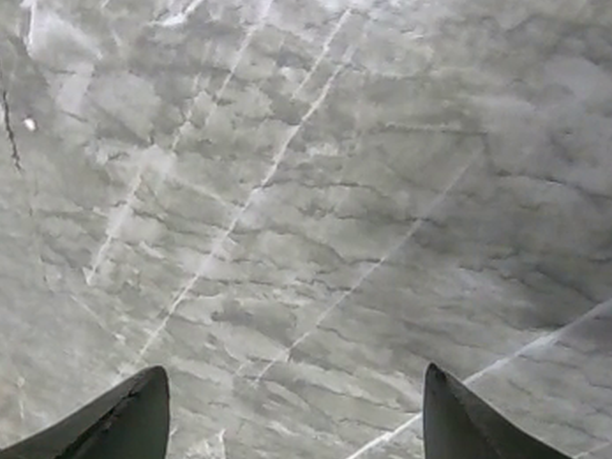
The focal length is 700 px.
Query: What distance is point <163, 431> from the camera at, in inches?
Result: 5.5
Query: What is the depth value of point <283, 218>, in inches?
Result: 6.9
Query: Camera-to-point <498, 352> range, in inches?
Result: 6.6
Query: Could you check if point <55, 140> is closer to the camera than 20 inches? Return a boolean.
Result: True
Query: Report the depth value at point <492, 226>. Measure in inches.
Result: 5.8
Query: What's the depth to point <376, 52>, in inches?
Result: 5.4
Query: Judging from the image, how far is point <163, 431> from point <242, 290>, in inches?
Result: 2.6
